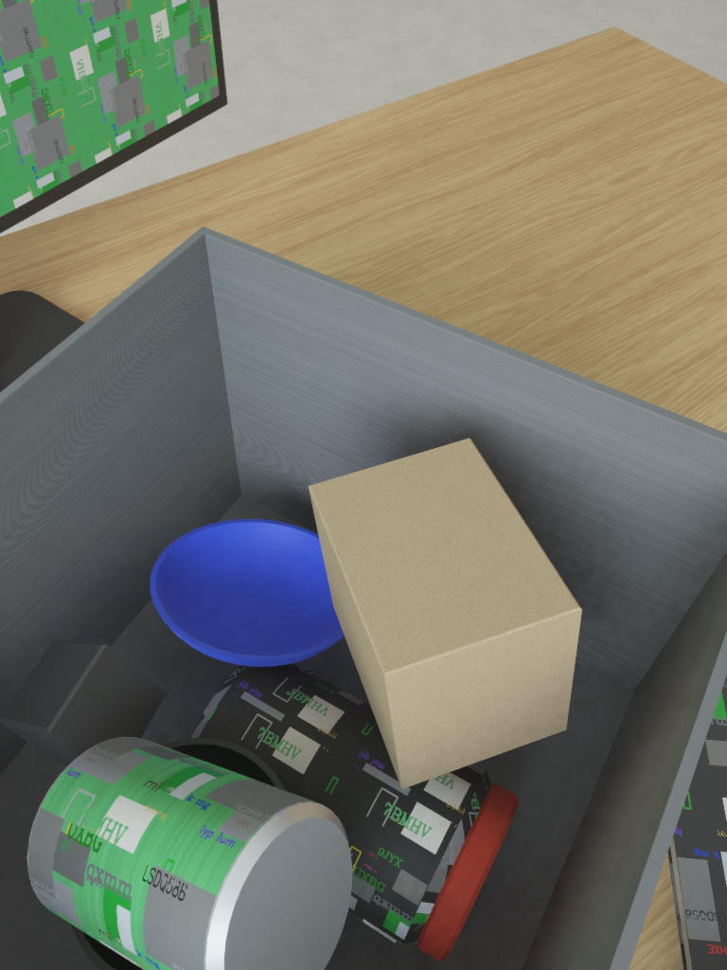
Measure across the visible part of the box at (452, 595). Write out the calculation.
True size: about 13.3 cm
Endpoints: (403, 458), (508, 749)
Apparent size = sqrt((508 - 403)^2 + (749 - 458)^2) = 309 px
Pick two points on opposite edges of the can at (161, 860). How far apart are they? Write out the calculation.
True size: about 12.6 cm
Endpoints: (36, 814), (342, 927)
Apparent size = sqrt((342 - 36)^2 + (927 - 814)^2) = 326 px
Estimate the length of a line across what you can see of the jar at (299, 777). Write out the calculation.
True size: about 15.0 cm
Endpoints: (198, 720), (484, 881)
Apparent size = sqrt((484 - 198)^2 + (881 - 720)^2) = 328 px
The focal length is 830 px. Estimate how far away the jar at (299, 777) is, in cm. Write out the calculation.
Distance from the camera = focal length * true size / apparent size = 830 * 15.0 / 328 = 38.0 cm
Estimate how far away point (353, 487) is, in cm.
36.2
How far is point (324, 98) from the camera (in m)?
2.215
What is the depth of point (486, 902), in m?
0.433
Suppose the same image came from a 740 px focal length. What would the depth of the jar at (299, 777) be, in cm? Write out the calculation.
Distance from the camera = focal length * true size / apparent size = 740 * 15.0 / 328 = 33.8 cm
